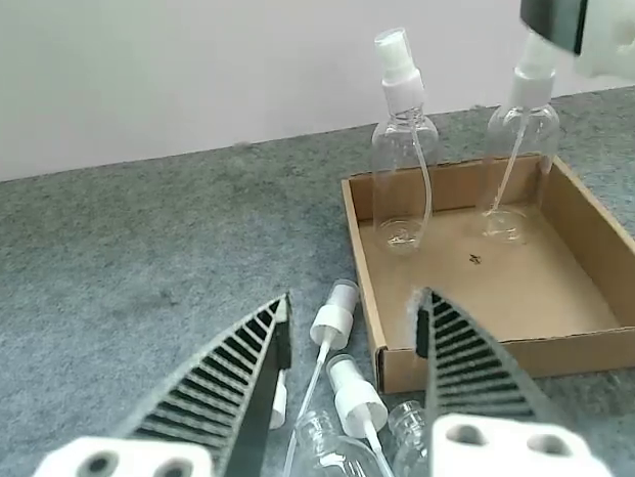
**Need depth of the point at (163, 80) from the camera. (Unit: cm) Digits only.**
42.4

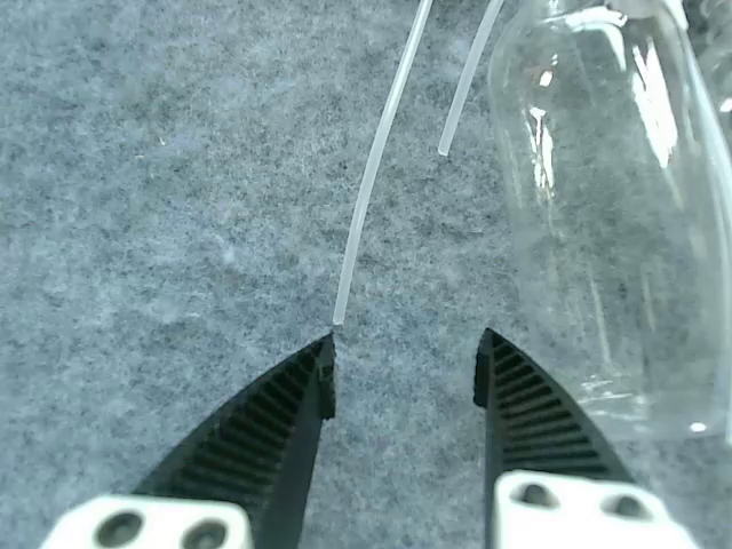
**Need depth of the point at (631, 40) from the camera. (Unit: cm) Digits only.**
13.7

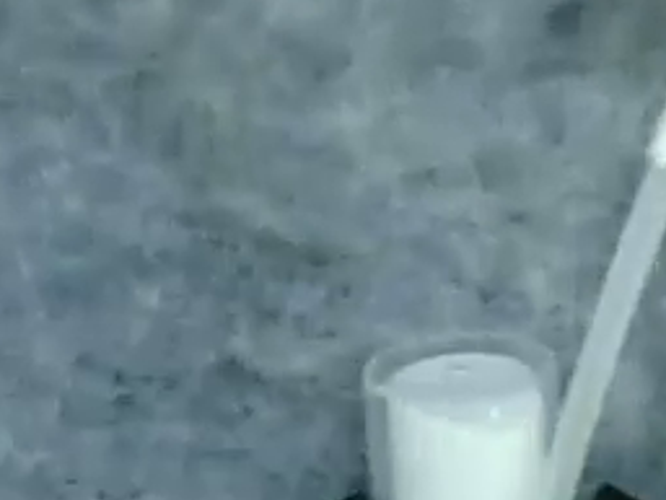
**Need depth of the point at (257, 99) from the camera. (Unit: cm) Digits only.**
9.3

